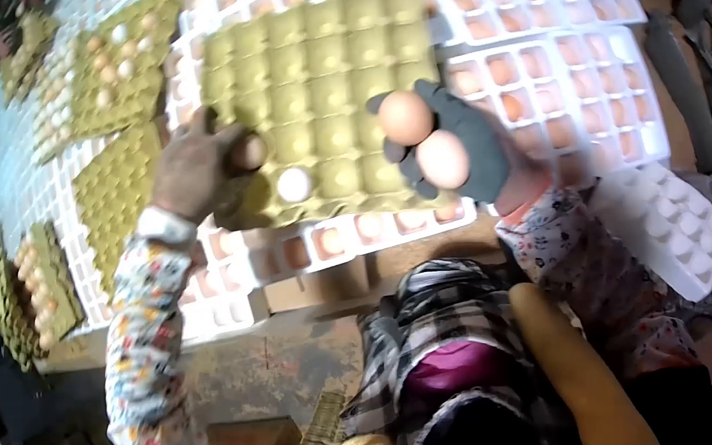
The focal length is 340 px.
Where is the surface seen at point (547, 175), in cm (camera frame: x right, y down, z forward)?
(15.6, -4.0, 24.6)

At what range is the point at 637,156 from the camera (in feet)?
1.373

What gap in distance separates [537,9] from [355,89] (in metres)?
0.350

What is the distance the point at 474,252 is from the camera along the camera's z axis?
66.3 cm

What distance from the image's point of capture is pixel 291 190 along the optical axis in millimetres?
367

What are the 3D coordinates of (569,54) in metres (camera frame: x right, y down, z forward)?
(0.329, -0.273, 0.410)

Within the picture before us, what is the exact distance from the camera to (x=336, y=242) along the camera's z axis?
0.516m

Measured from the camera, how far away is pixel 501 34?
0.422m

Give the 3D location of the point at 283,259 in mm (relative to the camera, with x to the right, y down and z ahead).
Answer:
(-116, 57, 530)

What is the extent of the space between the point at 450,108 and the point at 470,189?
0.232 feet

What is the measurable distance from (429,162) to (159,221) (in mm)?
239

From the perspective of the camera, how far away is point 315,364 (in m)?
1.429

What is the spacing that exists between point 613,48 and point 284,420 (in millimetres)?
1810

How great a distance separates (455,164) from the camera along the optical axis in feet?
0.839

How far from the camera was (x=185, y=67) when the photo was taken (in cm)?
54.5

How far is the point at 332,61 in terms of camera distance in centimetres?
38.4

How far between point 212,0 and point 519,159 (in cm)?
59.0

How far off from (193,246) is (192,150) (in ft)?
0.940
